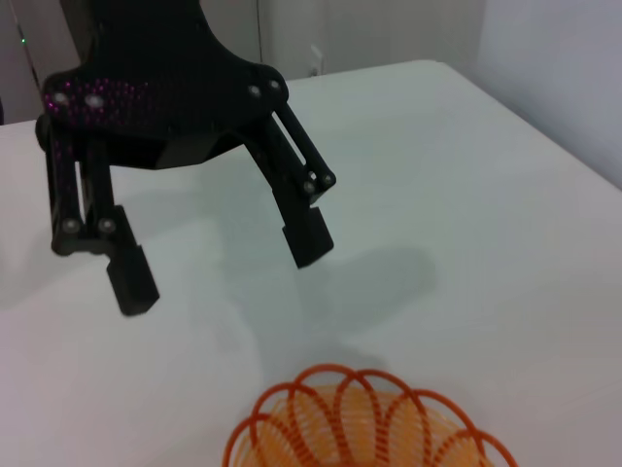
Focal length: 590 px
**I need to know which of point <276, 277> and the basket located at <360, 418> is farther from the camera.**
Comparing point <276, 277> with the basket located at <360, 418>, the object at greater depth is point <276, 277>.

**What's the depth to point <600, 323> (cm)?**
From the lens, point <600, 323> is about 41.6 centimeters away.

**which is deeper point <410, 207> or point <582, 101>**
Between point <410, 207> and point <582, 101>, the more distant from the lens is point <582, 101>.

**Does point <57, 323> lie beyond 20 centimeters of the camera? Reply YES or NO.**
YES.

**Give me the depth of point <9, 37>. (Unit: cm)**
The range from the camera to point <9, 37> is 168.7 centimeters.

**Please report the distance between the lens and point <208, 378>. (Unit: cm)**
Point <208, 378> is at a depth of 37.1 centimeters.

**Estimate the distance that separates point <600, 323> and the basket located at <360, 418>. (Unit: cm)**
Straight-line distance, point <600, 323> to the basket located at <360, 418>: 20.0 centimeters.

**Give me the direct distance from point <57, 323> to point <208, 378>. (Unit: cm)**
Between point <57, 323> and point <208, 378>, the distance is 11.7 centimeters.

